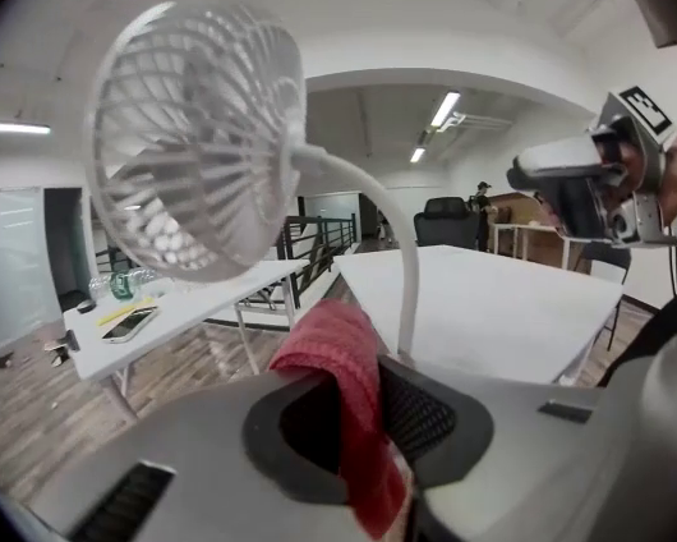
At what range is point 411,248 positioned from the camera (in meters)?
0.106

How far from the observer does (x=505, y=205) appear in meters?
3.003

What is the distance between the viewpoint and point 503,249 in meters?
3.191

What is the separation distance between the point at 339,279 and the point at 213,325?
185.7cm

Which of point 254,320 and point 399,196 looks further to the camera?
point 399,196

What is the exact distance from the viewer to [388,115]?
11.160 ft

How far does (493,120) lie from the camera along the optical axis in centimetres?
213.7

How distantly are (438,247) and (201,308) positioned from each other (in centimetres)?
94.3

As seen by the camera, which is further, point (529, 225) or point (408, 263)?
point (529, 225)

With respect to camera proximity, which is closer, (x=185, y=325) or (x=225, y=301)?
(x=185, y=325)

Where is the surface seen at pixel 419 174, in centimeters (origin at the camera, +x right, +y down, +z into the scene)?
(236.8, -286.1, 496.4)

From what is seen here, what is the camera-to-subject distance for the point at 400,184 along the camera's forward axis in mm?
5178

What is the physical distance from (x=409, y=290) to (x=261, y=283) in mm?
510

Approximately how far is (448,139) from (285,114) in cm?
567.4

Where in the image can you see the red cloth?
(346, 376)

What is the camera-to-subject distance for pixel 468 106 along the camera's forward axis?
95.39 inches

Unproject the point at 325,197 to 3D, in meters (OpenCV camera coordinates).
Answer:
(-0.431, -2.237, 5.603)

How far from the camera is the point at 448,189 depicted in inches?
190.45
